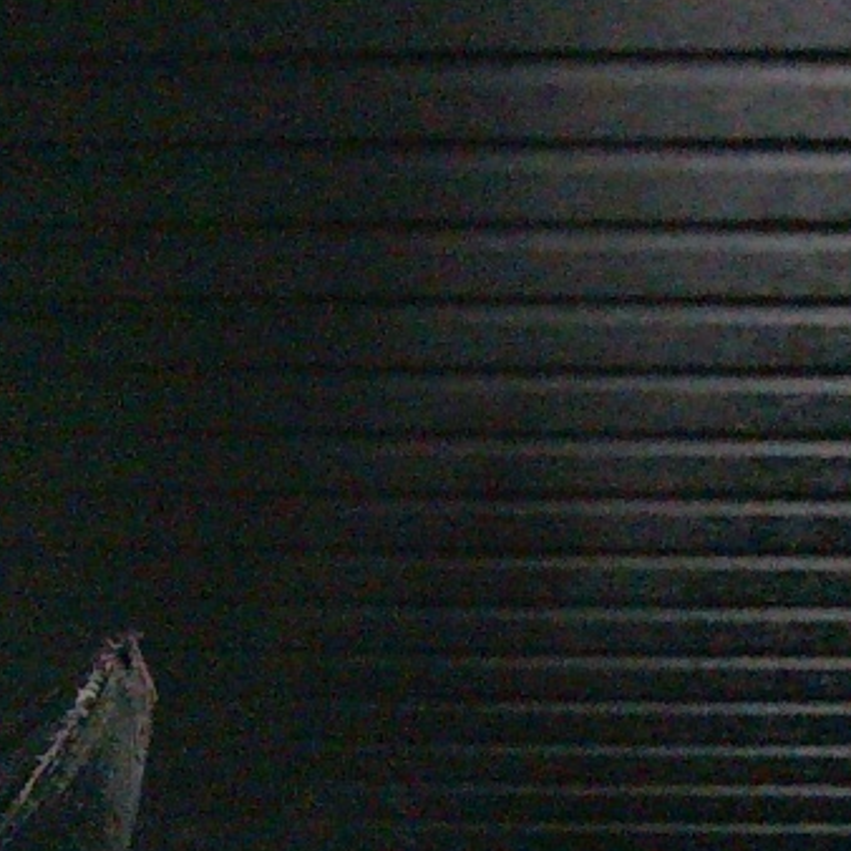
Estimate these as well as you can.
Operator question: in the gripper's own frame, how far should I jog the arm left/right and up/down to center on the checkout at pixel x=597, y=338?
Right 3 cm, down 5 cm.
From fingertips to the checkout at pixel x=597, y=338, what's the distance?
21 cm.
